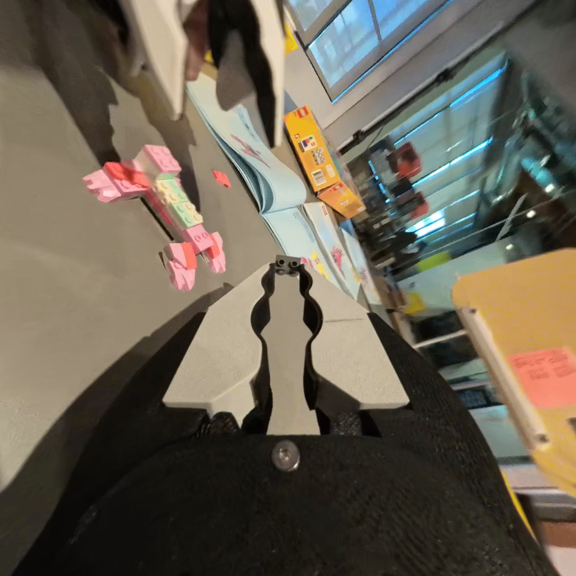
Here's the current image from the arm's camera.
Query: Any idea how far the lego model at (162,205) is from the orange box at (314,156) in feet?
Result: It comes to 1.4 ft.
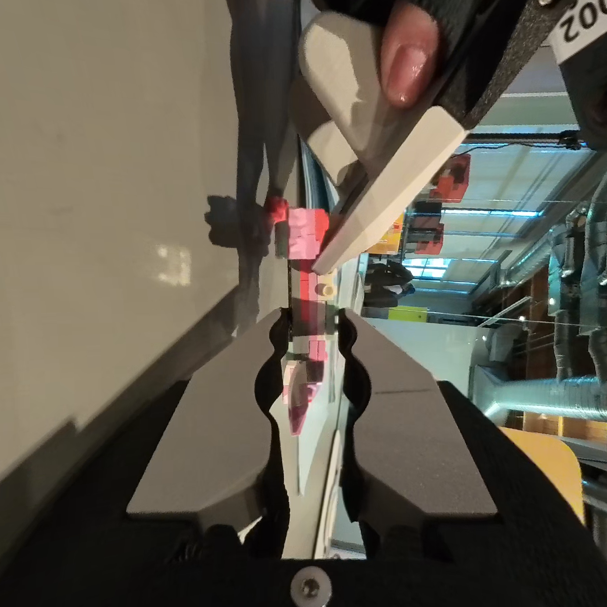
Query: Any idea how far the model at (306,237) is from pixel (269,554) in feet?
Result: It comes to 0.7 ft.
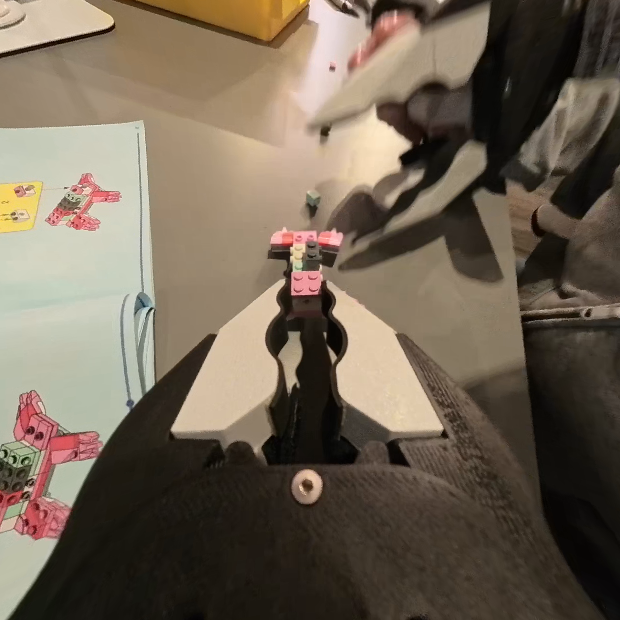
Query: Any idea how far the loose pale green brick at (313,199) is from the yellow box at (228,14) in feet?
Result: It comes to 1.1 ft.
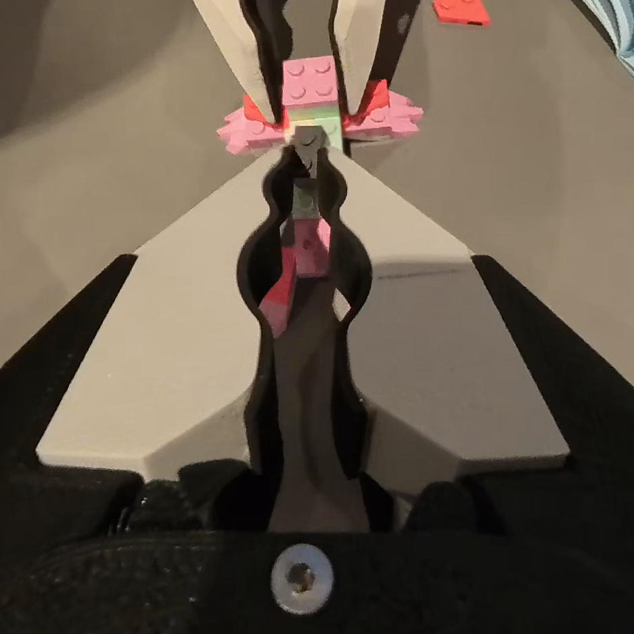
Query: Any idea how far pixel (391,168) is from pixel (445,432) in feet?
Result: It comes to 0.4 ft.
